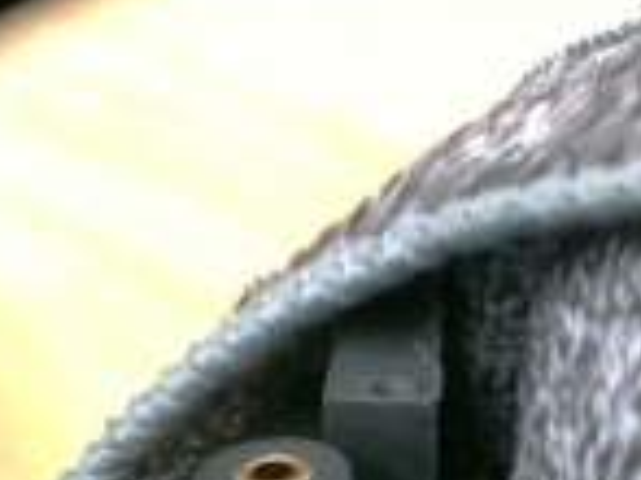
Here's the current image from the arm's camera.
I want to know how far point (80, 438) is from point (307, 176).
A: 104mm
B: 50mm
C: 72mm
D: 151mm
A: 104mm
How much distance separates the camera from point (80, 438)?
A: 113mm
B: 54mm
C: 236mm
C: 236mm
Is point (307, 176) in front of point (351, 421), as seen from the camera?
A: Yes
B: No
B: No
Estimate the distance from the camera to point (521, 298).
A: 120mm
B: 61mm
C: 86mm
D: 44mm
C: 86mm
